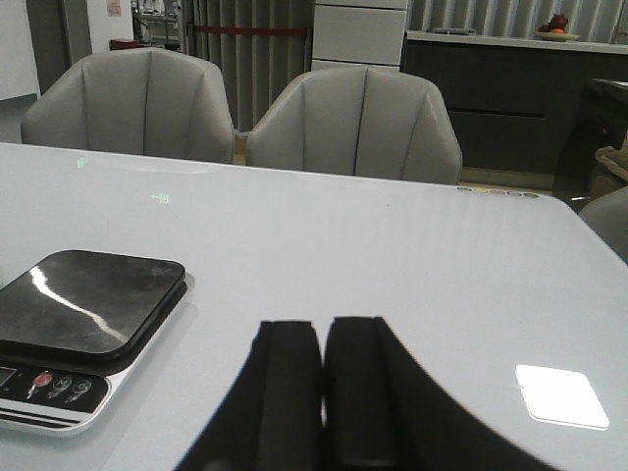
Operator: Give me the depth of the spot at 575,250. Report lengths in m.
Robot: 0.636m
Operator: Give me the depth of the spot at 54,324. Report lengths in m.
Robot: 0.370m
Operator: Give me the depth of the spot at 390,183. Report lengths in m.
Robot: 0.849m
Operator: Give me the depth of the spot at 284,323. Report lengths in m.
Robot: 0.135m
Operator: Give me the depth of the spot at 341,339. Report lengths in m.
Robot: 0.127m
Operator: Give me the depth of the spot at 337,150. Report lengths in m.
Robot: 1.157m
Operator: Estimate the camera's range to the spot at 116,363. Report lengths in m.
Robot: 0.349m
Operator: Tell me how far it is between the spot at 54,324 and the spot at 390,183. Report lengths in m.
Robot: 0.602m
